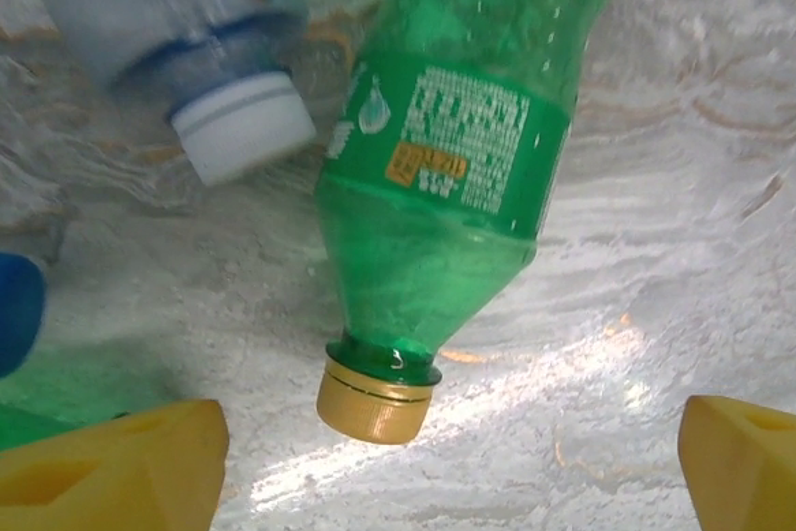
[INFO] end effector move to the green bottle @ [464, 160] (L/R, U/D, F/B): 0.3 centimetres right, 3.4 centimetres up and 4.4 centimetres forward
